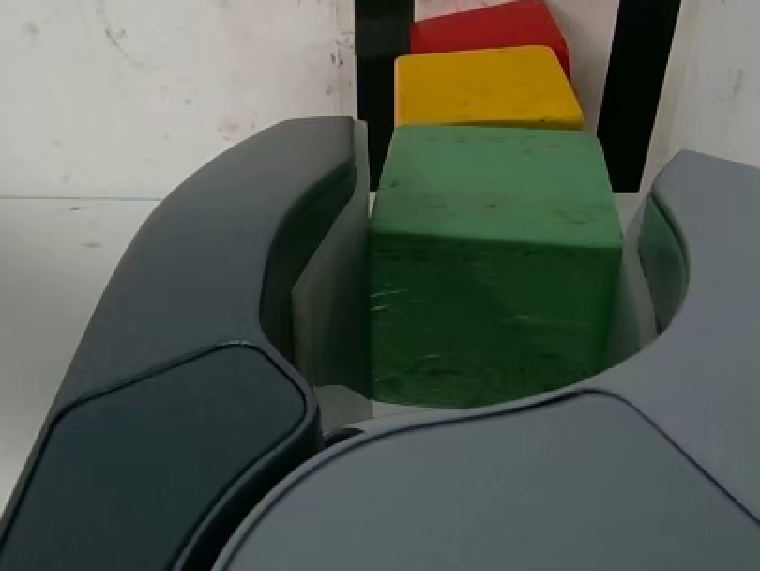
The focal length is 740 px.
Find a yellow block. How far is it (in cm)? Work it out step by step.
Location: (501, 87)
Edge pixels: (396, 87), (569, 87)
Size in the image = 569 - 396 = 173 px
True size: about 4.1 cm
Depth = focal length * true size / size in the image = 740 * 4.1 / 173 = 17.5 cm
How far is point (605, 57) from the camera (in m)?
0.23
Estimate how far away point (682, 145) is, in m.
0.24
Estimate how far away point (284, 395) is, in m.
0.07
